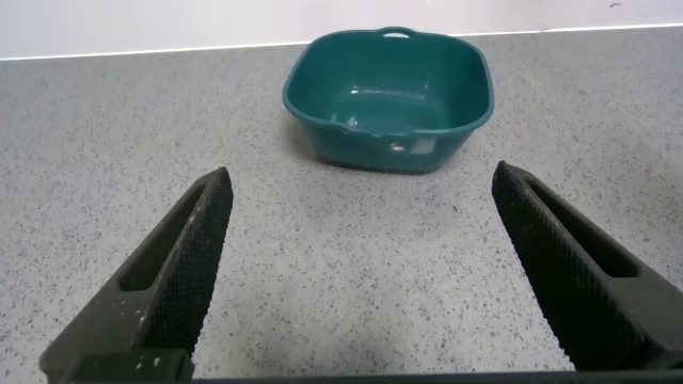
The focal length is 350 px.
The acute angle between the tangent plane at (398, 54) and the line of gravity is 8 degrees.
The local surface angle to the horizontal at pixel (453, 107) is 63 degrees.
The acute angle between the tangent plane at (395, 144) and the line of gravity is 15 degrees.
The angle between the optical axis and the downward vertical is 43 degrees.
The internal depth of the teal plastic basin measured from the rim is 8.1 cm.
